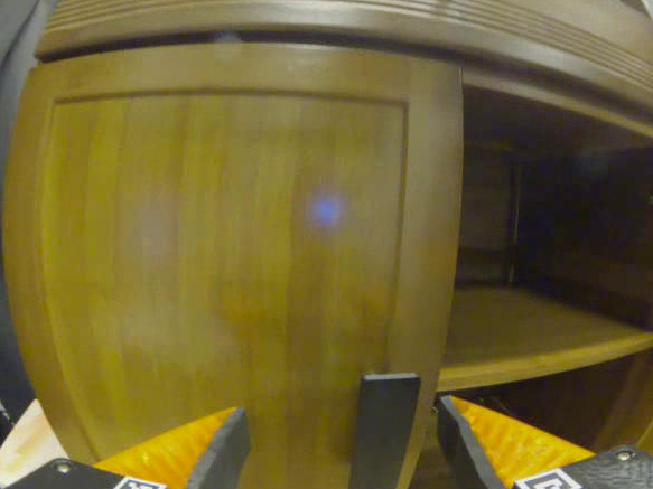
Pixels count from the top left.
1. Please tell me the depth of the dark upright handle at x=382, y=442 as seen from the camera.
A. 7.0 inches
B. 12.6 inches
A.
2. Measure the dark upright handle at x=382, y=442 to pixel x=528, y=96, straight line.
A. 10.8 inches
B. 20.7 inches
A.
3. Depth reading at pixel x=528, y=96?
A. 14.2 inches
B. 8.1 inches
B.
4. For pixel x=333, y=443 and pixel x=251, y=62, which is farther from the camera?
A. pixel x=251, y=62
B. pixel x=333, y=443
B.
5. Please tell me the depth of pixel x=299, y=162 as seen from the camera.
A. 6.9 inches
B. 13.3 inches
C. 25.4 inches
A.
